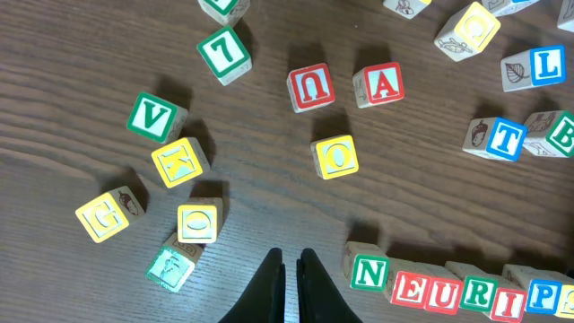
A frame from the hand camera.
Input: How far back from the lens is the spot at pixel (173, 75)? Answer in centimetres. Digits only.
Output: 24.3
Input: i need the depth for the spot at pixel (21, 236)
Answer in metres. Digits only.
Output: 0.244
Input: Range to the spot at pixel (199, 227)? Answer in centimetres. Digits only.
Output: 22.4
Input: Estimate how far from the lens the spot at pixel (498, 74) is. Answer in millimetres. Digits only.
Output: 265
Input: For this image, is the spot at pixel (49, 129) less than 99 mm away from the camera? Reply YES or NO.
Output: NO
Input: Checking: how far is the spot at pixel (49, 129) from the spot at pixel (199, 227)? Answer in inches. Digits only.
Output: 6.0
